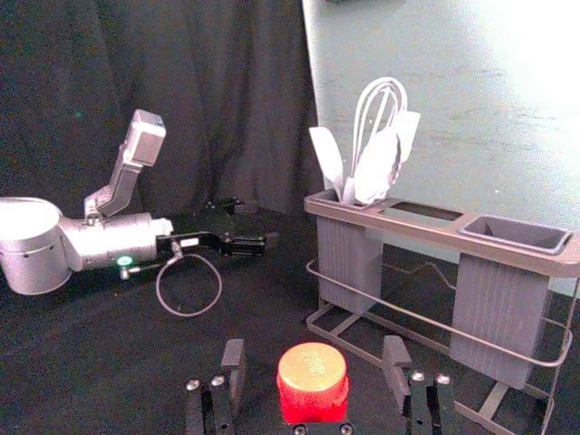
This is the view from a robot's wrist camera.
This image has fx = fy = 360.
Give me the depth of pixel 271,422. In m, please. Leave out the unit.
0.316
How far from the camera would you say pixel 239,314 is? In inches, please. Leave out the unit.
18.0
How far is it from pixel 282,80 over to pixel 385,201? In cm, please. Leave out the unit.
69.8
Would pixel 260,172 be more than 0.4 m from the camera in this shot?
Yes.
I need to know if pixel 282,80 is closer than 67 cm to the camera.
No.
